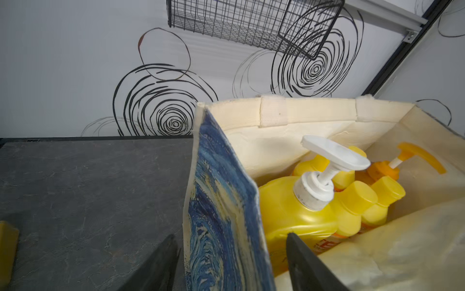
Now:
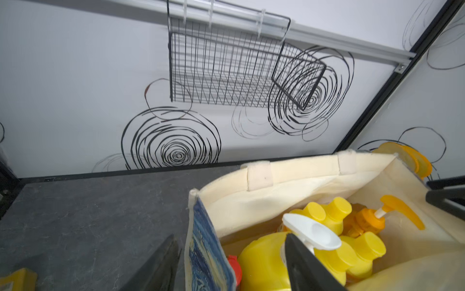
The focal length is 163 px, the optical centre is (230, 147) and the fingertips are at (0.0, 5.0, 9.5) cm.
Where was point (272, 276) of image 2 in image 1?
[284, 214]
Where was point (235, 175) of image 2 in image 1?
[247, 103]
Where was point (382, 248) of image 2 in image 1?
[402, 190]
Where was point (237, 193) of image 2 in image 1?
[248, 127]
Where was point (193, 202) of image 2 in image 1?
[200, 120]
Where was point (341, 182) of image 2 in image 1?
[356, 131]
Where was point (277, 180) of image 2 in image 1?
[292, 119]
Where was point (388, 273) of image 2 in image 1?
[404, 219]
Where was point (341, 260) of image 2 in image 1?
[361, 198]
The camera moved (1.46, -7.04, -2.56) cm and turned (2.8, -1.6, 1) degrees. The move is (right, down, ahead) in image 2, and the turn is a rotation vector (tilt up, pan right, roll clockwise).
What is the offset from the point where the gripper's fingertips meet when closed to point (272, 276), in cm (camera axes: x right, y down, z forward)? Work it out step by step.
Same point in image 1: (284, 214)
Lens distortion: small, but non-square pixels can throw off triangulation
Depth ≈ 19.4 cm
Right of the camera ≈ 4.9 cm
Down from the camera ≈ 14.4 cm
Offset = (right, down, depth) − fingertips = (4.9, 14.4, 19.4) − (0.0, 5.0, 9.5) = (4.9, 9.4, 9.9) cm
Between the fingers? no
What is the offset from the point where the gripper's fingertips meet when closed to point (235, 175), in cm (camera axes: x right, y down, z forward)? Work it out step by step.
Same point in image 1: (247, 103)
Lens distortion: small
With the camera's turn undone = (247, 103) rotated by (-2.8, 1.6, -1) degrees = (251, 111)
Parallax in y = 111 − 175 = -64 px
Pixels from centre = 111 − 147 = -36 px
Depth = (focal length × move down − pixels from centre × move ahead) ÷ parallax = (163 × (-7.04) − (-36) × (-2.56)) ÷ (-64) = (-1147.52 − 92.16) ÷ (-64) = -1239.68 ÷ (-64) = 19.4 cm
Right of the camera ≈ 0.5 cm
Down from the camera ≈ 3.2 cm
Offset = (right, down, depth) − fingertips = (0.5, 3.2, 19.4) − (0.0, 5.0, 9.5) = (0.5, -1.8, 9.9) cm
Between the fingers? no
